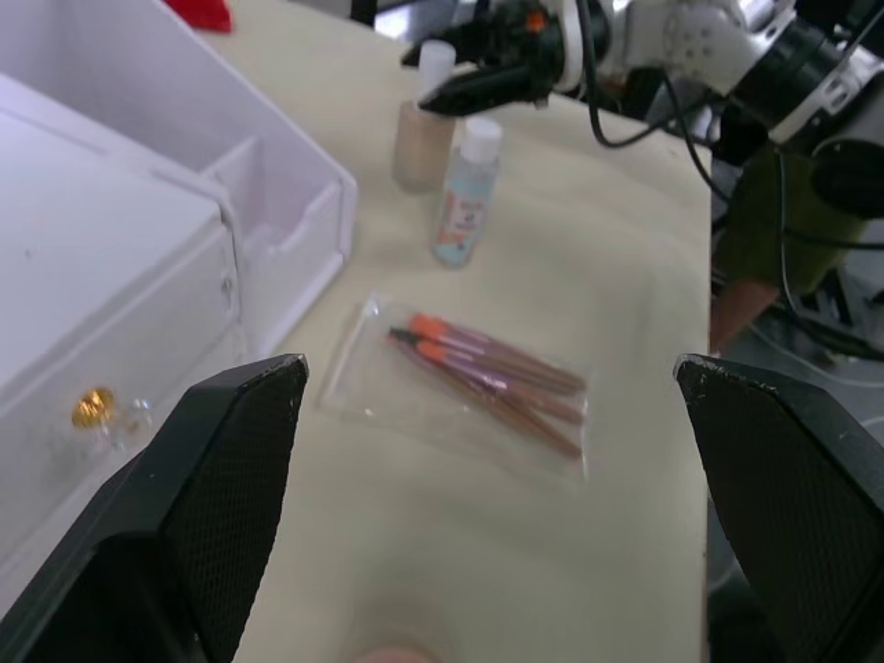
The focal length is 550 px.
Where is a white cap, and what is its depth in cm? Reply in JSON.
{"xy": [479, 145], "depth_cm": 32.7}
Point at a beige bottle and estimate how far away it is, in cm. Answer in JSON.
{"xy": [424, 134], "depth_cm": 39.8}
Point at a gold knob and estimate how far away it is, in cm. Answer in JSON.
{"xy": [93, 410], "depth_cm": 17.4}
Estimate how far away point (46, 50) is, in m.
0.305
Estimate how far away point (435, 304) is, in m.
0.365
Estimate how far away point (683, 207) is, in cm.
51.6
